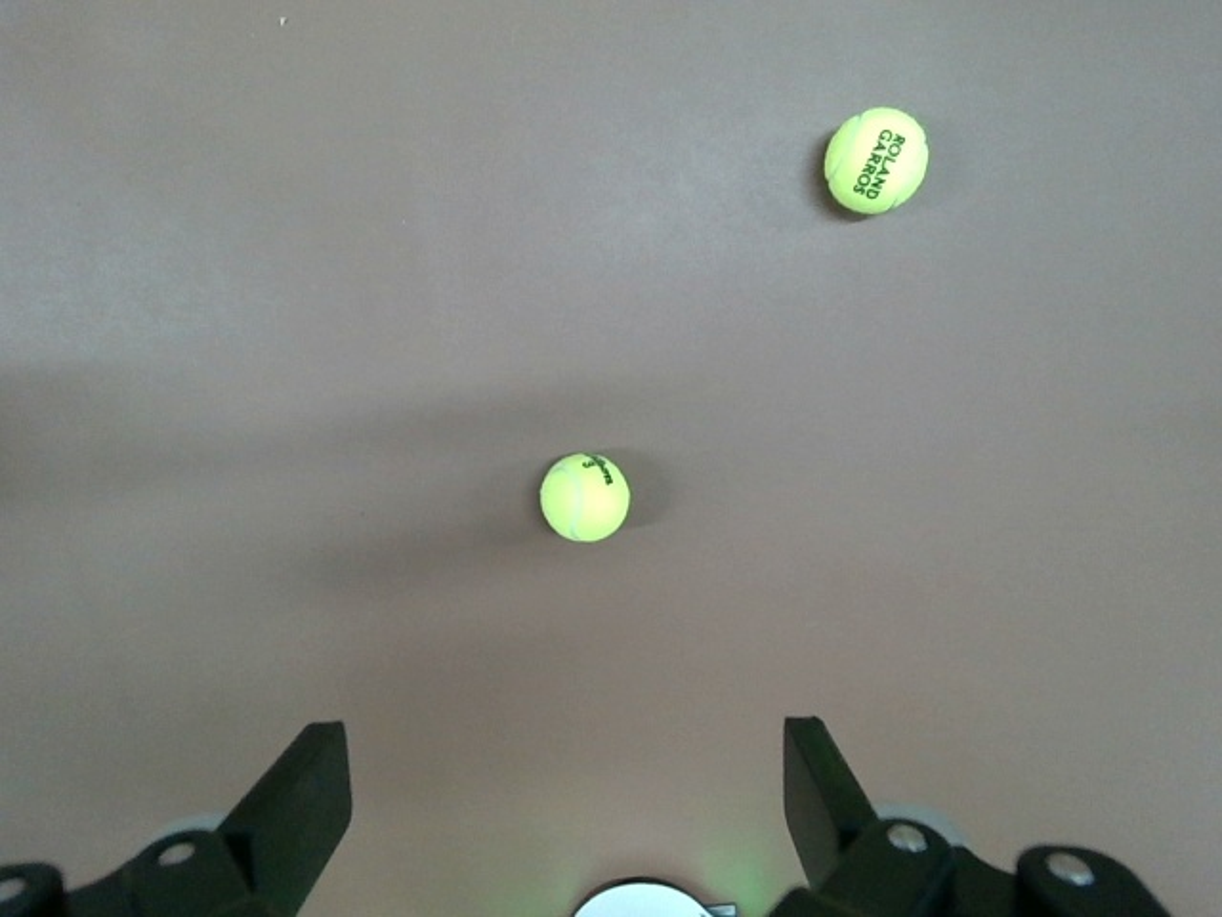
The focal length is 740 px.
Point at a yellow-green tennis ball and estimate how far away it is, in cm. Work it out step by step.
Pixel: (875, 161)
Edge pixels: (876, 109), (876, 213)
Size in pixels = 213 - 109 = 104 px
Actual size ≈ 6.6 cm
Distance from the camera = focal length × actual size / size in pixels = 740 × 6.6 / 104 = 47.0 cm
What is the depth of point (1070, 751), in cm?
66.5
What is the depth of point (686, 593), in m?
0.630
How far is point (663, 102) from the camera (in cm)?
53.7
